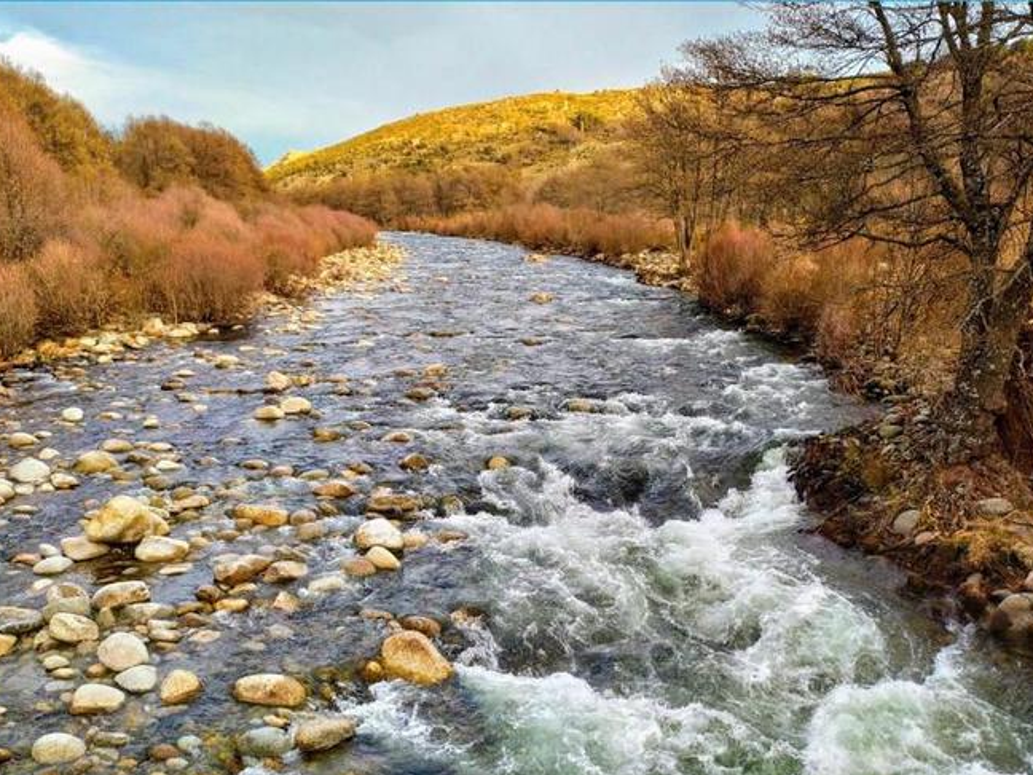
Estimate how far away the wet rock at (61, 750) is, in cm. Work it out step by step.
Endpoints: (30, 751), (86, 745)
True size ≈ 27.3 cm
Size in pixels = √((86 − 30)² + (751 − 745)²) = 56 px
Focal length ≈ 770 px
Distance = focal length × true size / size in pixels = 770 × 27.3 / 56 = 375.4 cm
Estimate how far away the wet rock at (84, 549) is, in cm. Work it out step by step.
Endpoints: (62, 539), (100, 557)
True size ≈ 31.5 cm
Size in pixels = √((100 − 62)² + (557 − 539)²) = 42 px
Distance = focal length × true size / size in pixels = 770 × 31.5 / 42 = 577.5 cm
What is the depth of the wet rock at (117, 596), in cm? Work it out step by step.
Endpoints: (91, 599), (150, 591)
True size ≈ 39.5 cm
Size in pixels = √((150 − 91)² + (599 − 591)²) = 60 px
Distance = focal length × true size / size in pixels = 770 × 39.5 / 60 = 506.9 cm
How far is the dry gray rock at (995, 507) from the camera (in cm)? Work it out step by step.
Endpoints: (976, 506), (1013, 506)
True size ≈ 28.8 cm
Size in pixels = 1013 − 976 = 37 px
Distance = focal length × true size / size in pixels = 770 × 28.8 / 37 = 599.4 cm
